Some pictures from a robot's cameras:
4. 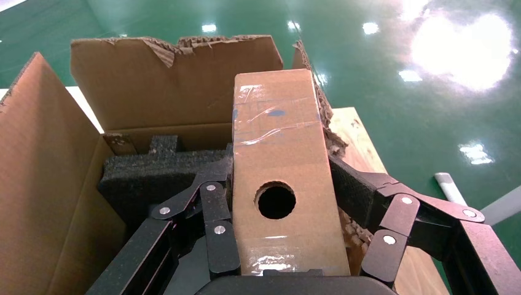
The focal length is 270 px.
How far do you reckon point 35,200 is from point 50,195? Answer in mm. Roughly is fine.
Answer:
19 millimeters
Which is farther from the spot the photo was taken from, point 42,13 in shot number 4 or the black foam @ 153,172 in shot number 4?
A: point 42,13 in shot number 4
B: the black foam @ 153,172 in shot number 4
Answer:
A
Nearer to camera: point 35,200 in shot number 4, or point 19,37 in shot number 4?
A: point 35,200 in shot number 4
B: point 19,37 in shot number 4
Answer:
A
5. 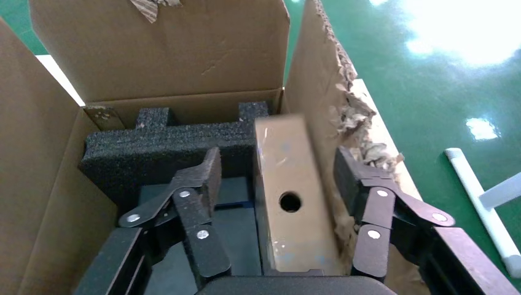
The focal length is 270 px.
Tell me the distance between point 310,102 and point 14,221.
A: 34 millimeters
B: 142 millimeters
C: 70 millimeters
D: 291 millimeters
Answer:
D
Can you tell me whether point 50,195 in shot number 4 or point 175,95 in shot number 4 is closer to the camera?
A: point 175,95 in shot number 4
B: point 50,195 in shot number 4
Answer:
B
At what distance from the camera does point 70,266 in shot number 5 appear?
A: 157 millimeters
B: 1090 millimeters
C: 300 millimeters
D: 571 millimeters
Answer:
C
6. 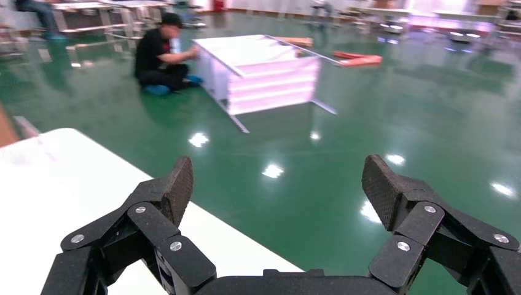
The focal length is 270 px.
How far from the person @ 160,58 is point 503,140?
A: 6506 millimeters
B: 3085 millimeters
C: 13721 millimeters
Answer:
B
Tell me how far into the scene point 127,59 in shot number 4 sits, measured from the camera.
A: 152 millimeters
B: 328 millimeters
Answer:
B
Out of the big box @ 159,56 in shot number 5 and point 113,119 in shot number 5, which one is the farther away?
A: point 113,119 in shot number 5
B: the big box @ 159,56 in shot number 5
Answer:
A
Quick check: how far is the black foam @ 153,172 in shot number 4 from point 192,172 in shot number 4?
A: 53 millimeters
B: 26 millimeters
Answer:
A
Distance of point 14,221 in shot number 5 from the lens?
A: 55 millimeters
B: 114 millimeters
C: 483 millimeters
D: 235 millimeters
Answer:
D
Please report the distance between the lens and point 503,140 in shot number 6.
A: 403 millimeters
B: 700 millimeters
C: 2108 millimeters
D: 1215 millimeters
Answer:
C
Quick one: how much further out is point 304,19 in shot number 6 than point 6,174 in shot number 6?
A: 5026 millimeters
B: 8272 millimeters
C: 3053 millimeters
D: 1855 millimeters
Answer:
A
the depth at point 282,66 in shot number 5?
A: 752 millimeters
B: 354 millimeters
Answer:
B
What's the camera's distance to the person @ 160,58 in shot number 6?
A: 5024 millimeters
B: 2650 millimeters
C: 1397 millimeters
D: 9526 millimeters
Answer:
B
